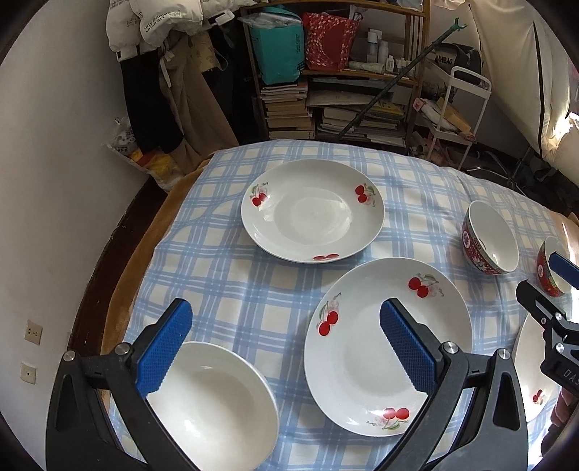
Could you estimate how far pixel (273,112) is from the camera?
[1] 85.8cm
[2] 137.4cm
1
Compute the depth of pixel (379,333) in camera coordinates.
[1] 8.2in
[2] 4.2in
1
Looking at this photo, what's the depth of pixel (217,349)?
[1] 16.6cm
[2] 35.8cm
1
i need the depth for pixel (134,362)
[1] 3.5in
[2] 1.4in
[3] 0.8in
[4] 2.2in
4
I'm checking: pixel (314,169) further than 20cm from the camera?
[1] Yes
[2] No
1
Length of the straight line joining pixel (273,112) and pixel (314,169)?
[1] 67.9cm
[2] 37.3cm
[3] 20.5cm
1
